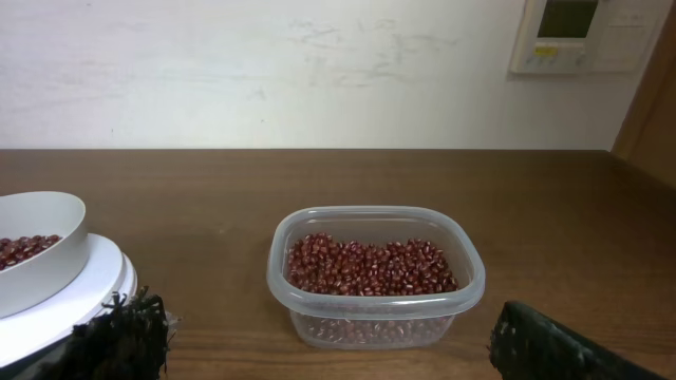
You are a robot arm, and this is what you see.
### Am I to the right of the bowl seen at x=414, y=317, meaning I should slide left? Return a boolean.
false

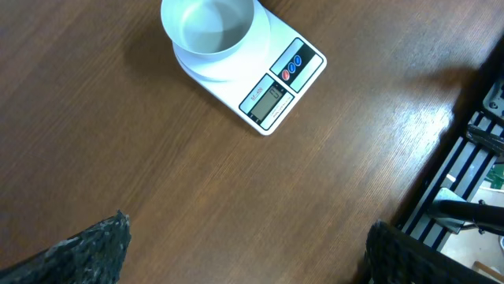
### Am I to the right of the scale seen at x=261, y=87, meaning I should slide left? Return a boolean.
false

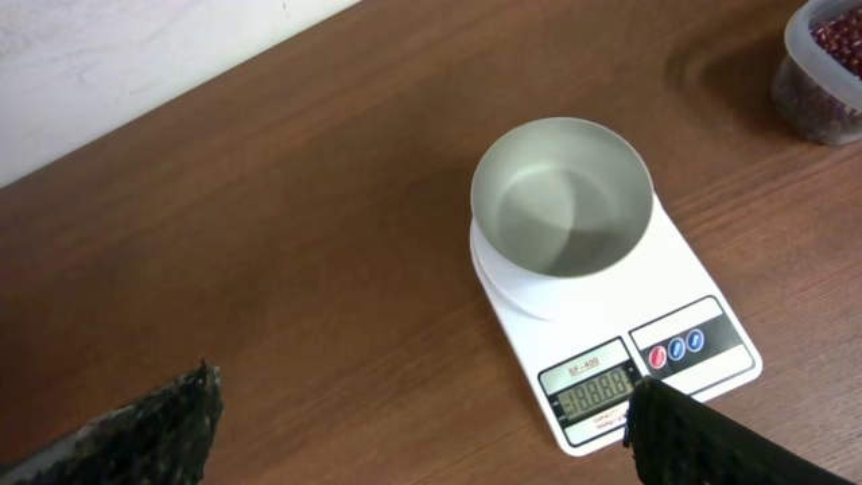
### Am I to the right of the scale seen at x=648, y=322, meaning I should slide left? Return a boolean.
false

